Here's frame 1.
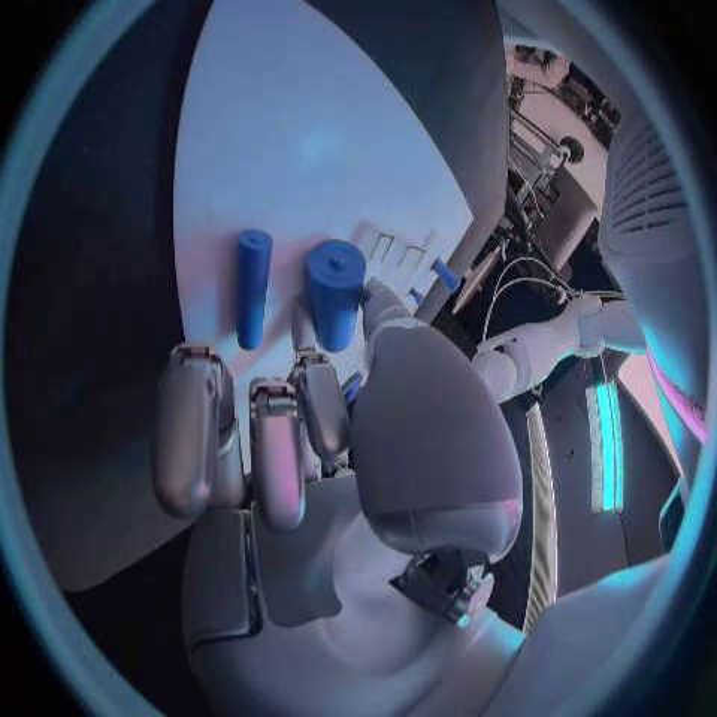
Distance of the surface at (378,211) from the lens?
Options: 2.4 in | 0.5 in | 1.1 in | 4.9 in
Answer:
4.9 in
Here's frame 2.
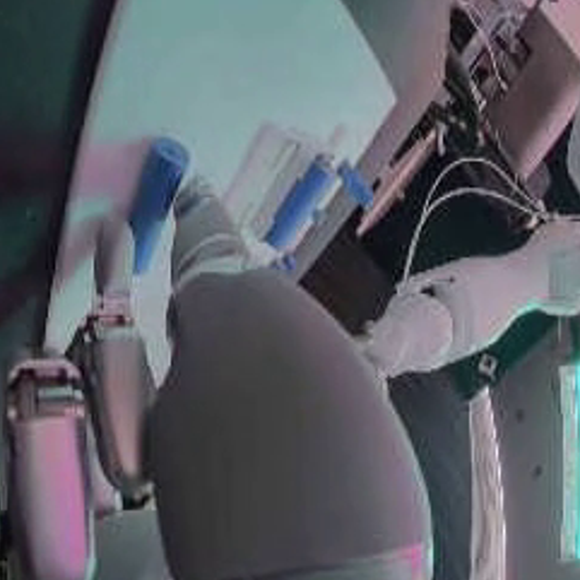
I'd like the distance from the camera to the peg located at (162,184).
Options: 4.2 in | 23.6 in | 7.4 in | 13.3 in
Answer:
4.2 in
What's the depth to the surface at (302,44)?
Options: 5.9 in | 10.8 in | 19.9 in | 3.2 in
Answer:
5.9 in
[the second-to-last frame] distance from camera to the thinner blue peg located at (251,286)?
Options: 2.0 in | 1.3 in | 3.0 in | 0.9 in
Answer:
3.0 in
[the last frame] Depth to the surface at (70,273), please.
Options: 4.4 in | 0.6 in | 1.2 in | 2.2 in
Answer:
4.4 in
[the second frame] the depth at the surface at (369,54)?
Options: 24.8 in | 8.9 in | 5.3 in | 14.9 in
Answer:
8.9 in
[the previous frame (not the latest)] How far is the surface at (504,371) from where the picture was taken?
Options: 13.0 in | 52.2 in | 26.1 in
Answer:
13.0 in
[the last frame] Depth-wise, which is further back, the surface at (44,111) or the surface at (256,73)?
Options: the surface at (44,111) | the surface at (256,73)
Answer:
the surface at (256,73)
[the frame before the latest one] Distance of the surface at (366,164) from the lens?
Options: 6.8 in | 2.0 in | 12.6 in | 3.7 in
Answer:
3.7 in
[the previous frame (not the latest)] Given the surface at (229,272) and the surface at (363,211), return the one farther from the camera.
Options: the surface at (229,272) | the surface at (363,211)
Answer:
the surface at (363,211)
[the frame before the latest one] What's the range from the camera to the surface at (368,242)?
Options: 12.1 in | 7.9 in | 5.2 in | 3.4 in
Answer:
5.2 in
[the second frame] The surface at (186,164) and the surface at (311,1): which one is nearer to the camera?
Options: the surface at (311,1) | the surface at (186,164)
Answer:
the surface at (186,164)
